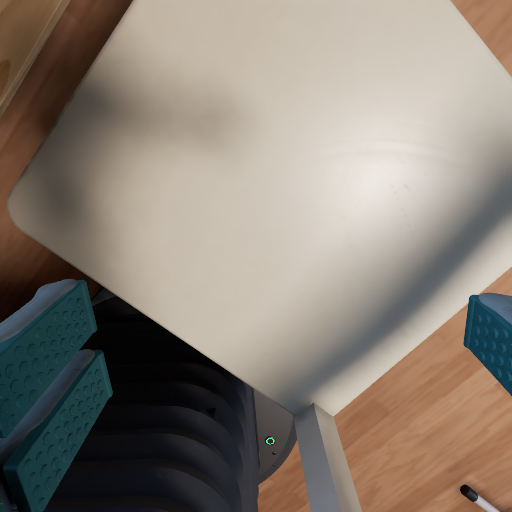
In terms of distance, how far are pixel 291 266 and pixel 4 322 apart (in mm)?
327

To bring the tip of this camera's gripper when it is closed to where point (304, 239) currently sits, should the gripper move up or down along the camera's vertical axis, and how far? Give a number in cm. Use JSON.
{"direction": "up", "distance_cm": 4.1}

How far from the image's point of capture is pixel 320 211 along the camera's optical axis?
39.1 cm

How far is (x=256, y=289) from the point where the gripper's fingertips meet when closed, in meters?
0.29

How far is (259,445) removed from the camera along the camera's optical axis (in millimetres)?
769

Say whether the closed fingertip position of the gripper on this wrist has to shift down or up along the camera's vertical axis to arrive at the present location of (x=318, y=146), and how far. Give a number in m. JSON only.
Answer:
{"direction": "up", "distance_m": 0.127}

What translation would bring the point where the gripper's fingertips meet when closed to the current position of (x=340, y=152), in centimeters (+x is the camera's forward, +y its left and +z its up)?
(24.0, -7.2, 12.2)

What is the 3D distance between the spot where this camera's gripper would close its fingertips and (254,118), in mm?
277

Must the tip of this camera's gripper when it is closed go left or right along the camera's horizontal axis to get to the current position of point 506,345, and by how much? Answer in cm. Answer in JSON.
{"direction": "right", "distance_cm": 6.0}

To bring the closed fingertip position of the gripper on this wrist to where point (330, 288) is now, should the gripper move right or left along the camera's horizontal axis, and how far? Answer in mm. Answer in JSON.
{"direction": "right", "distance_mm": 72}

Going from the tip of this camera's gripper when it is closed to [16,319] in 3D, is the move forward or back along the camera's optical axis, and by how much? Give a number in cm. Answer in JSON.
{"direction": "back", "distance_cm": 3.0}

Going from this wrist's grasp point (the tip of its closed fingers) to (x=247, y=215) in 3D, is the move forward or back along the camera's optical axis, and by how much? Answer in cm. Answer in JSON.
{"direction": "forward", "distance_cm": 26.3}

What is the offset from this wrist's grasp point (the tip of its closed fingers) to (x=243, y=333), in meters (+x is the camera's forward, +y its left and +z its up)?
(0.310, 0.022, -0.063)

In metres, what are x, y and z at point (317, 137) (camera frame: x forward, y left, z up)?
(0.367, -0.057, 0.111)

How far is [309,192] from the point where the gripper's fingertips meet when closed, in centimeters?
27.2

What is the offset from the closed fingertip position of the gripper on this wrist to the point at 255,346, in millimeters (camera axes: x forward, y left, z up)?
(315, 8, -78)

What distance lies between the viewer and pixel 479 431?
1049 mm

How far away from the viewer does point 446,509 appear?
3.772ft

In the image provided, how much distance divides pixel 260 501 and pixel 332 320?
975 mm

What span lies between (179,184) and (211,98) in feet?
0.28
